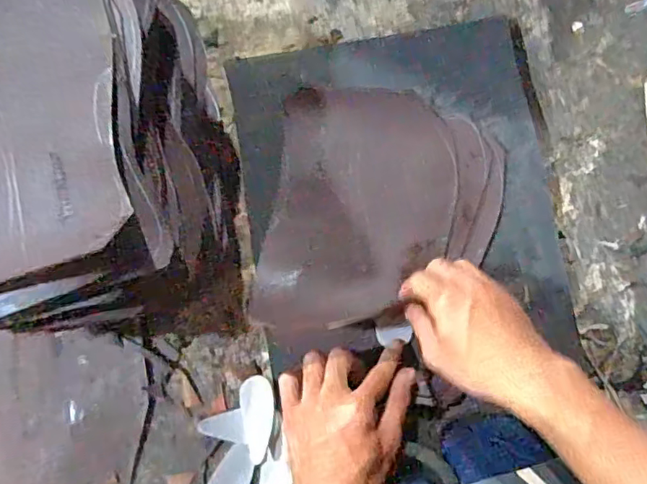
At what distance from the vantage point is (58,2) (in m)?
0.411

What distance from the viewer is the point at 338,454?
1.358 feet

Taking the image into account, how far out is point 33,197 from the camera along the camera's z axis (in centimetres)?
38.1

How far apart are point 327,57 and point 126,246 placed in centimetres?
28.7

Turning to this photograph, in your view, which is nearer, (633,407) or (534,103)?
(633,407)

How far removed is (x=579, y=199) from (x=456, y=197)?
0.124m

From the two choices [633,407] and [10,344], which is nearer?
[633,407]

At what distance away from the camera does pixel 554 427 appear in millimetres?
352

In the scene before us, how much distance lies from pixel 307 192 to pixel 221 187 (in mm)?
80

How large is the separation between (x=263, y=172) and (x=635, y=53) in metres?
0.405

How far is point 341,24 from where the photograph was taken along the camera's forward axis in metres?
0.561

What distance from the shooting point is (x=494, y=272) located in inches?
19.77

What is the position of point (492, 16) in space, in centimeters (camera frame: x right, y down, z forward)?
(17.8, -23.9, 54.4)

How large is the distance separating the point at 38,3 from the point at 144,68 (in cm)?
8.6

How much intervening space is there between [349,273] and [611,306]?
0.251 meters

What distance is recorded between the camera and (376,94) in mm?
532

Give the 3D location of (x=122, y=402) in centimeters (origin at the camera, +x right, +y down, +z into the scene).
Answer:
(-17.7, 14.1, 51.4)

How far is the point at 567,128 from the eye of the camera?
0.525 m

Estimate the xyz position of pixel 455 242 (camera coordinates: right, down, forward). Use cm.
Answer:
(12.6, 0.0, 50.7)

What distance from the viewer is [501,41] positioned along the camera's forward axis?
53.8cm
